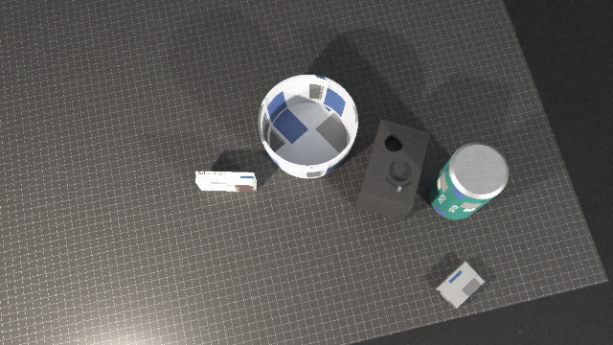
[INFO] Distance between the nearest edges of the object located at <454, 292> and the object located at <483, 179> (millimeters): 54
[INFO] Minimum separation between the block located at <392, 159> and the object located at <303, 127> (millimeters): 24
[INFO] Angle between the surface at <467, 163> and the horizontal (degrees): 0
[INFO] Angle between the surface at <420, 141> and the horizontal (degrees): 0
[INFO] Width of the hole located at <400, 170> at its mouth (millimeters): 27
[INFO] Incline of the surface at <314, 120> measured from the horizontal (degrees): 0
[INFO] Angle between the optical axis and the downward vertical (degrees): 16
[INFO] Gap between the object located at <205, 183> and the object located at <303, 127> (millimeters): 29
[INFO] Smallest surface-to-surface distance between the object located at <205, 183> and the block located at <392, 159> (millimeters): 132
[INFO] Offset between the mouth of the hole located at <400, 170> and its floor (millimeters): 5
